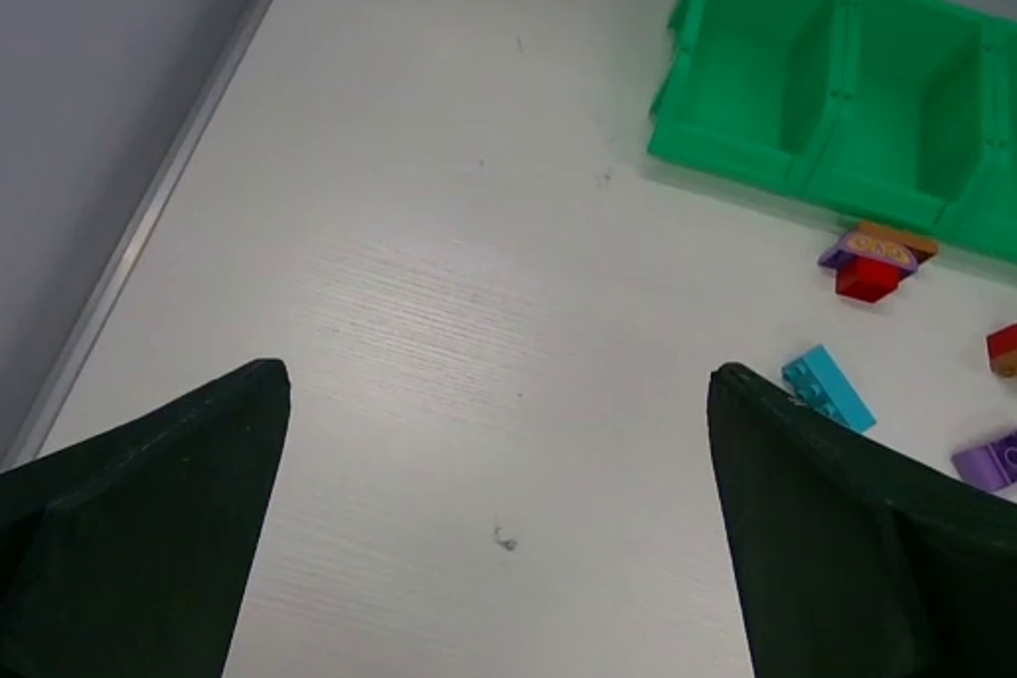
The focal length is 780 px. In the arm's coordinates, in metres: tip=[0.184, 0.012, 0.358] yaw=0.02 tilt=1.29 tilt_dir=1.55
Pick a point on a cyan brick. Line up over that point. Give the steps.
Cyan brick: at (826, 388)
Where the gripper would land: (422, 540)
Offset right in the image ~ 0.260 m
Offset up in the image ~ 0.099 m
Image right, in the arm's axes = (cos(yaw), sin(yaw)) = (cos(0.02), sin(0.02)) = (1.000, 0.020)
Image up, in the arm's axes = (-sin(yaw), cos(yaw)) = (-0.020, 1.000)
Move = offset right * image right + offset up * image up = 0.260 * (1.000, 0.020) + 0.099 * (-0.020, 1.000) = (0.258, 0.104) m
New position = tip + move = (0.184, 0.012) + (0.258, 0.104) = (0.442, 0.116) m
Length of the move = sqrt(0.258**2 + 0.104**2) = 0.278 m
Lined up to begin with (within 0.02 m)? 0.278 >= 0.02, so no
